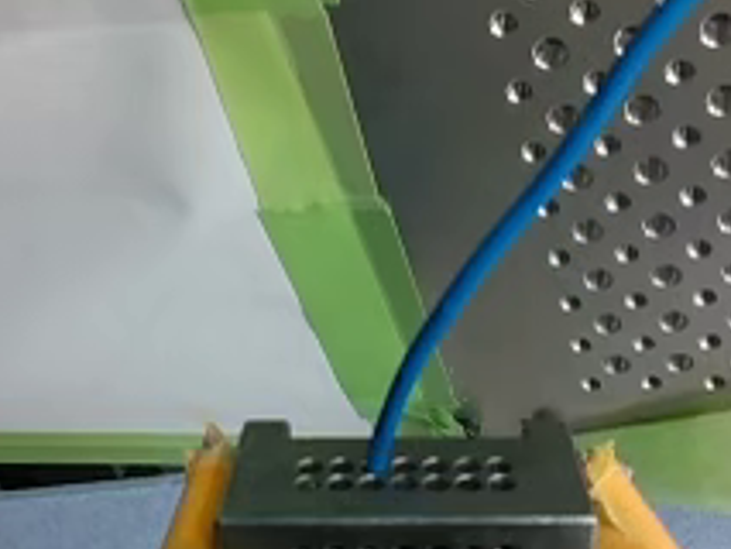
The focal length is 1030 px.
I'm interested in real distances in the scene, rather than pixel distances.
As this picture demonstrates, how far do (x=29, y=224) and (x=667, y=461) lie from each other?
0.795 feet

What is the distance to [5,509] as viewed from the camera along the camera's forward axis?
498mm

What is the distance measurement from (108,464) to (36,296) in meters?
0.122

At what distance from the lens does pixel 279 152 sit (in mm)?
313

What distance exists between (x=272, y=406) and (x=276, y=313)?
61 millimetres

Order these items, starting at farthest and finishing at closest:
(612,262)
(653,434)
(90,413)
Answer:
(90,413) → (653,434) → (612,262)

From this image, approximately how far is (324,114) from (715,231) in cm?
11.6

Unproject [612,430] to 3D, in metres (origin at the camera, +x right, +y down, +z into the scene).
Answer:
(0.090, 0.057, 0.372)

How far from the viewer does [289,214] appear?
0.331 metres

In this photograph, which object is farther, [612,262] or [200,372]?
[200,372]

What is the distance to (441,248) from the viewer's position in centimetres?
32.7

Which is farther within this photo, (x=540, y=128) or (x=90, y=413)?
(x=90, y=413)

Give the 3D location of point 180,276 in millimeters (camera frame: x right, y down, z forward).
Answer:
(-66, 1, 367)

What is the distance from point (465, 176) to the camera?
303 mm

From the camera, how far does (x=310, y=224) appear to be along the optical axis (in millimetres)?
333

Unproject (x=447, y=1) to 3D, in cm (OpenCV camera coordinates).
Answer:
(2.1, -6.8, 26.3)

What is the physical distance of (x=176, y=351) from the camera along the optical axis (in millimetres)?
403

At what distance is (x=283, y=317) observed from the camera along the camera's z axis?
0.370 metres

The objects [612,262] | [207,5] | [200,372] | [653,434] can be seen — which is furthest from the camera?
[200,372]

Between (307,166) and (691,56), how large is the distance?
115mm

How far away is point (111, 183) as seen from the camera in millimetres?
343

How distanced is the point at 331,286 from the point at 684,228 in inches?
4.65
